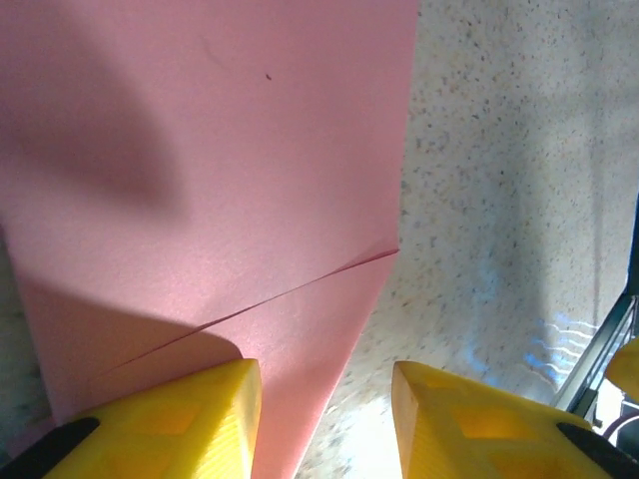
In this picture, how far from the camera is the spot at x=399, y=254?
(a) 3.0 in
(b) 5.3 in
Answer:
b
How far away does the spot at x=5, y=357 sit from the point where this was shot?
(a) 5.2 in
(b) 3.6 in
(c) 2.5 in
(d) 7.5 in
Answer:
c
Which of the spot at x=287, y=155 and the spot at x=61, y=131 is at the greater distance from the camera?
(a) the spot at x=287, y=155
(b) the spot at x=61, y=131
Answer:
a
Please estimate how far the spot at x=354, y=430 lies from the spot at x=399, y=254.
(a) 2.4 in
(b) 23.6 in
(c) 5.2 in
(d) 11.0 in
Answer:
a
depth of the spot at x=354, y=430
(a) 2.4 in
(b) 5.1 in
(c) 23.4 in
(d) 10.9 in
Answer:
b
